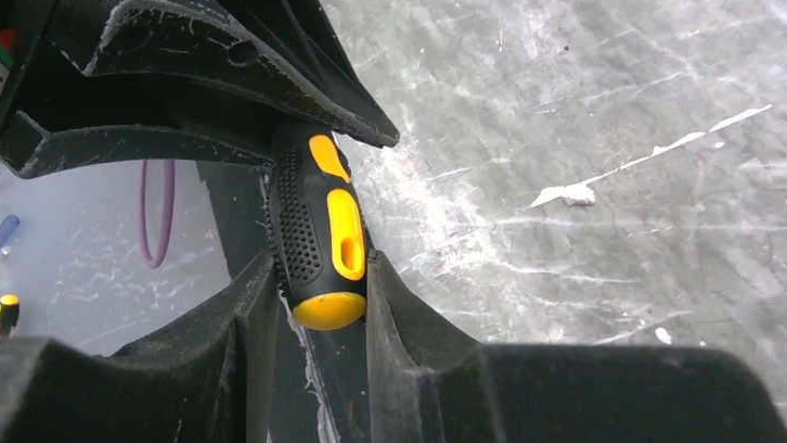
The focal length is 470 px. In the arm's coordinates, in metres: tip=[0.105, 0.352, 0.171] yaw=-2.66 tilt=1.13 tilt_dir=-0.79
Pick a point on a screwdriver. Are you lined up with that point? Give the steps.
Screwdriver: at (314, 213)
Spot straight below the gripper: (474, 270)
Gap right in the image ≈ 0.008 m, ignoring height (the point only appears left of the landing spot because of the viewpoint)
Gap up in the image ≈ 0.011 m
Image right, in the arm's axes = (cos(yaw), sin(yaw)) = (cos(-2.66), sin(-2.66)) = (-0.886, -0.463)
Image up, in the arm's axes = (-sin(yaw), cos(yaw)) = (0.463, -0.886)
Move = gap right × image right + gap up × image up = 0.008 × (-0.886, -0.463) + 0.011 × (0.463, -0.886) = (-0.002, -0.013) m
Target = tip + move = (0.105, 0.352) + (-0.002, -0.013) = (0.103, 0.339) m
Length of the move = √((-0.002)² + (-0.013)²) = 0.013 m
Lined up (within 0.02 m)? 0.013 < 0.02, so yes
